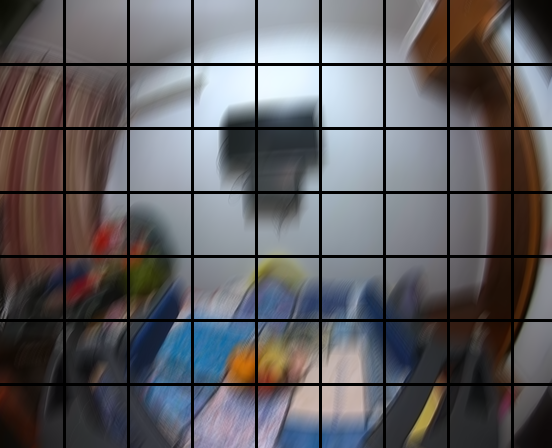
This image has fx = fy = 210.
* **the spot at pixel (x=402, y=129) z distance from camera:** 1.32 metres
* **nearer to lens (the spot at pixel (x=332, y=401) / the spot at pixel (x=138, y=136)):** the spot at pixel (x=332, y=401)
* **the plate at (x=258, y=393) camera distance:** 0.35 metres
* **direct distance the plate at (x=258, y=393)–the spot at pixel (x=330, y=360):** 0.21 metres
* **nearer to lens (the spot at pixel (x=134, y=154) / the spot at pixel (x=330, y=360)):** the spot at pixel (x=330, y=360)
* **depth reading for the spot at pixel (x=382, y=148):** 1.38 metres
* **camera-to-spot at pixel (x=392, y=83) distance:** 1.27 metres
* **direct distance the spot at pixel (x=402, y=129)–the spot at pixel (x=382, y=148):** 0.27 metres
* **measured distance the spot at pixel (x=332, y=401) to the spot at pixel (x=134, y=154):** 2.32 metres
